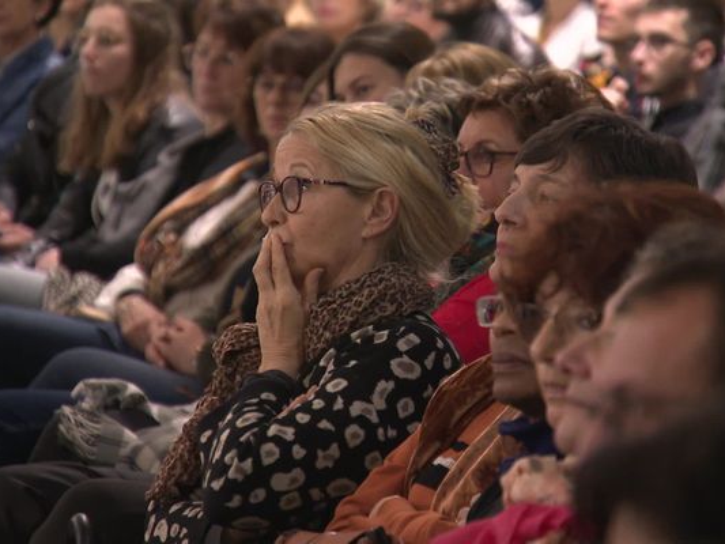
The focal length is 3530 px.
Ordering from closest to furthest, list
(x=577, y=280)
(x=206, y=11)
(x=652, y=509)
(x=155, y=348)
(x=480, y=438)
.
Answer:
1. (x=652, y=509)
2. (x=577, y=280)
3. (x=480, y=438)
4. (x=155, y=348)
5. (x=206, y=11)

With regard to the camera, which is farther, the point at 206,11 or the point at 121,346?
the point at 206,11

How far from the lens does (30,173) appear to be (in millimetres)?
12201

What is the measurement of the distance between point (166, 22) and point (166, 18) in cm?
3

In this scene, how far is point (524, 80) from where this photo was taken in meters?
6.32

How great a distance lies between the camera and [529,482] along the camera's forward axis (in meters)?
3.98

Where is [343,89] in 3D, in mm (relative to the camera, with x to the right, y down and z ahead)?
(-45, -432, 8328)

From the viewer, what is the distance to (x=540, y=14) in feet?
42.3

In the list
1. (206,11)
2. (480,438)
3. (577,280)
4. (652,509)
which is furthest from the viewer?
(206,11)

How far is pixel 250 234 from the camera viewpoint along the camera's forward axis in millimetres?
8726

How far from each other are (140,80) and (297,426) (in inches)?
241

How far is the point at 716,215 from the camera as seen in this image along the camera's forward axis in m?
4.15

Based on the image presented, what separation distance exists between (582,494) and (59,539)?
3.26m

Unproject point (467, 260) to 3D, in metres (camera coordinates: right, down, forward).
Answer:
(0.19, -0.02, 6.43)

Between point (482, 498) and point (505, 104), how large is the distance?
1.80 m

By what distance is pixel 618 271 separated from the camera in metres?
3.86

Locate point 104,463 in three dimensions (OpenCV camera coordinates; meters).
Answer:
(-0.51, 0.37, 6.91)

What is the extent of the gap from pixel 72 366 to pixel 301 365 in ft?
8.63

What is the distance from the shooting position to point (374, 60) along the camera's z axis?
27.4 feet

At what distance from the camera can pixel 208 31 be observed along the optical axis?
10.2m

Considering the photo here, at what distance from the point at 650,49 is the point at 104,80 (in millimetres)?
2212

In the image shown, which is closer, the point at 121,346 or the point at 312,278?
the point at 312,278

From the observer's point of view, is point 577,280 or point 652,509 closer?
point 652,509
